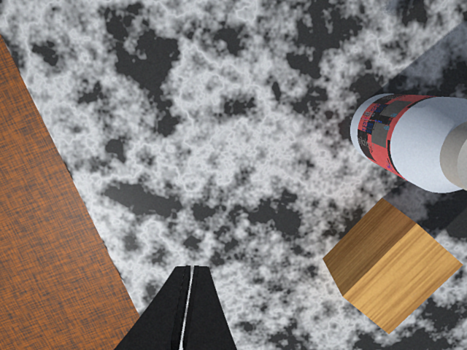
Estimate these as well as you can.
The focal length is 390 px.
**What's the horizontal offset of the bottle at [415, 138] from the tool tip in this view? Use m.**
right by 0.096 meters

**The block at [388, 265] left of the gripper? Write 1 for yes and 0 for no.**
0

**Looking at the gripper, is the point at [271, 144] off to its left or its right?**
right

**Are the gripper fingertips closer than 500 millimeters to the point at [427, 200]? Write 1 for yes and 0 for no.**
1

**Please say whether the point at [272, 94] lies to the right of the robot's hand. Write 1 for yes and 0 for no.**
1

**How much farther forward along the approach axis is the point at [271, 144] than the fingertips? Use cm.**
14.8 centimeters

